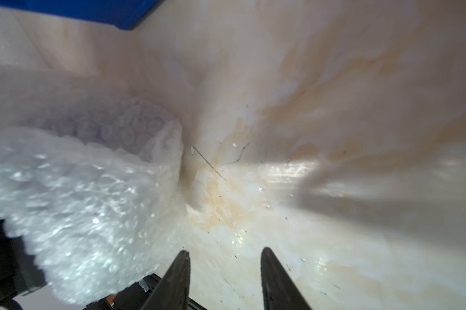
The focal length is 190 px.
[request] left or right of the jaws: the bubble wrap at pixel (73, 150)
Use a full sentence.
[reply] The bubble wrap at pixel (73, 150) is positioned to the gripper's left.
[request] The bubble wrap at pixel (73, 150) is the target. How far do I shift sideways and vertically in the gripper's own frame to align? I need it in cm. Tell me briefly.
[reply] Move 7.1 cm left and 5.1 cm up.
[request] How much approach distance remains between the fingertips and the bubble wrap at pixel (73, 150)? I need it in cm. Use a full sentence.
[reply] Along the tool axis, the bubble wrap at pixel (73, 150) sits beyond the tool tip by 1.5 cm.
